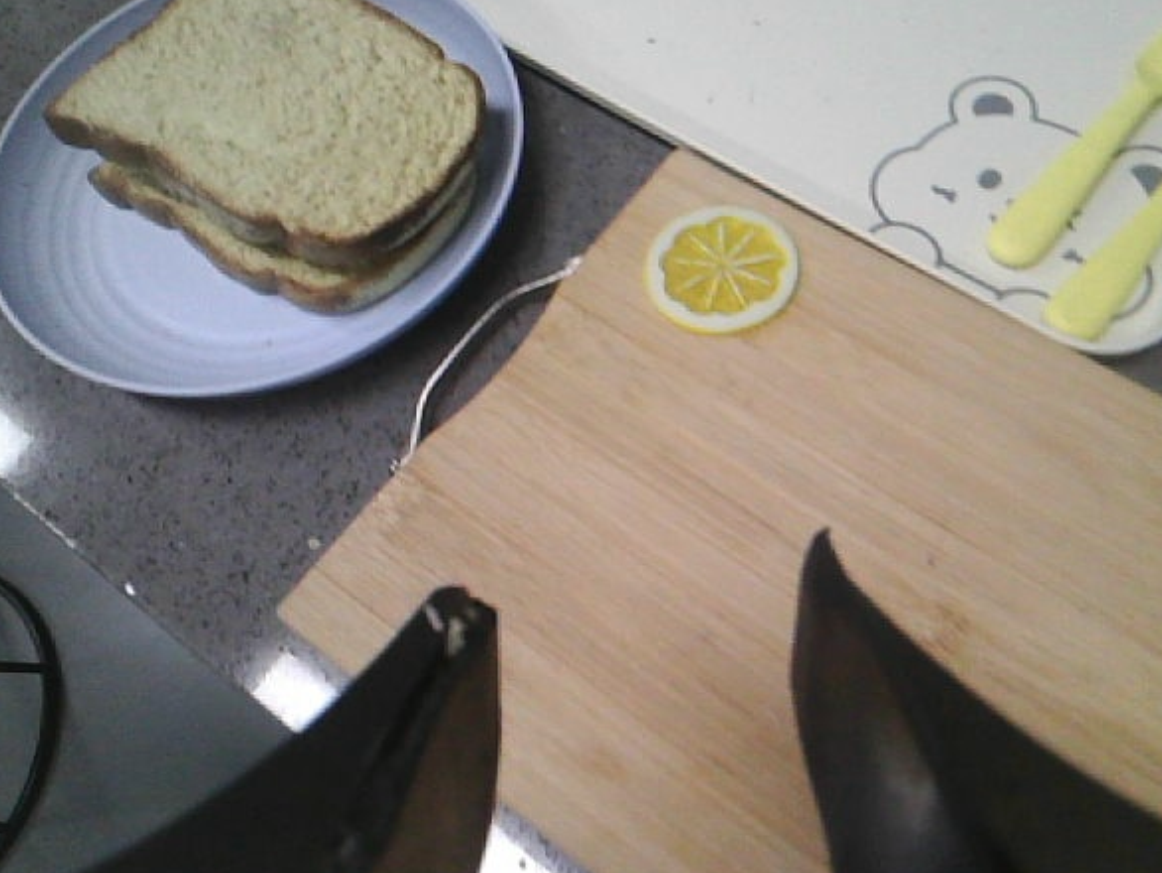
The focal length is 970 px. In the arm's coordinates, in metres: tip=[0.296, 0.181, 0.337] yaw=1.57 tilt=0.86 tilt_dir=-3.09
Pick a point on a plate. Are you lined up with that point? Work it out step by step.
Plate: at (104, 288)
Spot straight below the gripper: (688, 814)
Error right in the picture ≈ -0.235 m
Error up in the picture ≈ 0.209 m
Picture right, in the arm's axes = (cos(yaw), sin(yaw)) = (cos(1.57), sin(1.57)) = (0.001, 1.000)
Picture up, in the arm's axes = (-sin(yaw), cos(yaw)) = (-1.000, 0.001)
Move = error right × picture right + error up × picture up = -0.235 × (0.001, 1.000) + 0.209 × (-1.000, 0.001) = (-0.209, -0.235) m
Goal = tip + move = (0.296, 0.181) + (-0.209, -0.235) = (0.087, -0.054) m
Length of the move = √((-0.209)² + (-0.235)²) = 0.314 m
Lined up (within 0.02 m)? 0.314 ≥ 0.02, so no
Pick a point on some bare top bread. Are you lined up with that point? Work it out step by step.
Bare top bread: at (306, 114)
Spot straight below the gripper: (688, 814)
Error right in the picture ≈ -0.133 m
Error up in the picture ≈ 0.244 m
Picture right, in the arm's axes = (cos(yaw), sin(yaw)) = (cos(1.57), sin(1.57)) = (0.001, 1.000)
Picture up, in the arm's axes = (-sin(yaw), cos(yaw)) = (-1.000, 0.001)
Move = error right × picture right + error up × picture up = -0.133 × (0.001, 1.000) + 0.244 × (-1.000, 0.001) = (-0.244, -0.133) m
Goal = tip + move = (0.296, 0.181) + (-0.244, -0.133) = (0.052, 0.048) m
Length of the move = √((-0.244)² + (-0.133)²) = 0.278 m
Lined up (within 0.02 m)? 0.278 ≥ 0.02, so no
